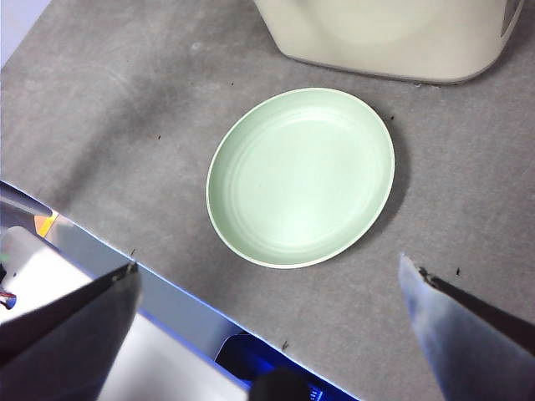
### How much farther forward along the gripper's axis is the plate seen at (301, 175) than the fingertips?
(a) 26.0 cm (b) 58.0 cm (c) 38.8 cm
a

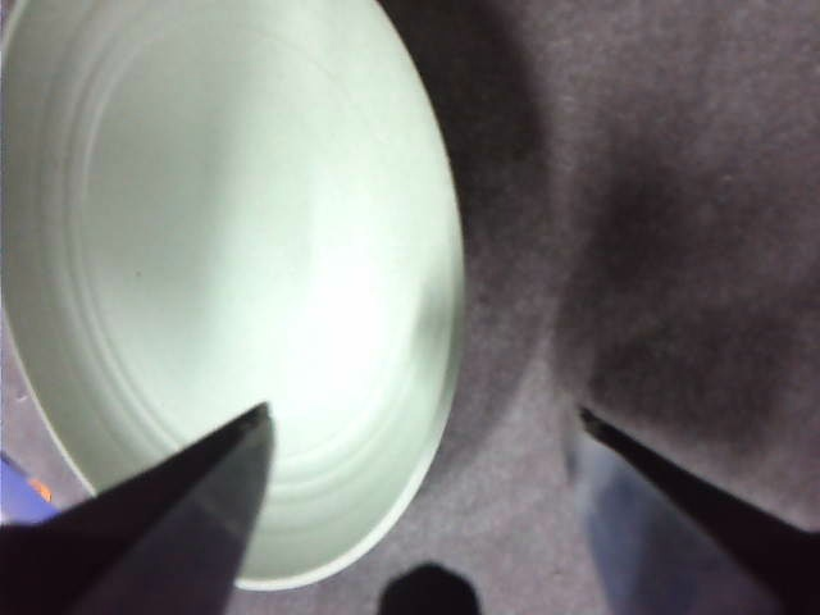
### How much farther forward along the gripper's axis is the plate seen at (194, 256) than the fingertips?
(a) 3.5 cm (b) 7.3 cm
b

